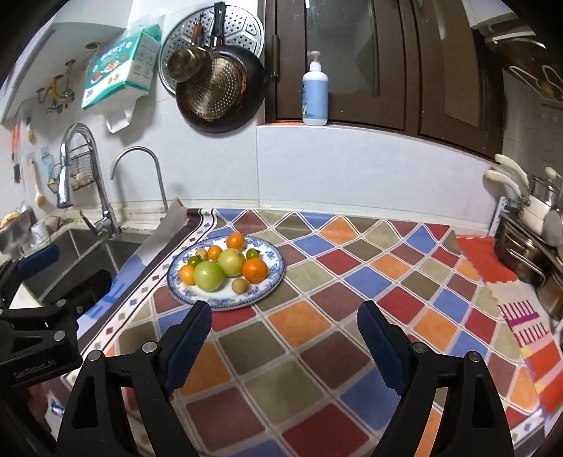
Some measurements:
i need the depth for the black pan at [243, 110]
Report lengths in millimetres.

400 mm

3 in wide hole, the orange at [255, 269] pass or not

yep

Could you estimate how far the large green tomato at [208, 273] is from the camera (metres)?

0.324 m

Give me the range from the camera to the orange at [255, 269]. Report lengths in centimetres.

34.4 cm

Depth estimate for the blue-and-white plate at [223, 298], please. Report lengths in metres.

0.320 m

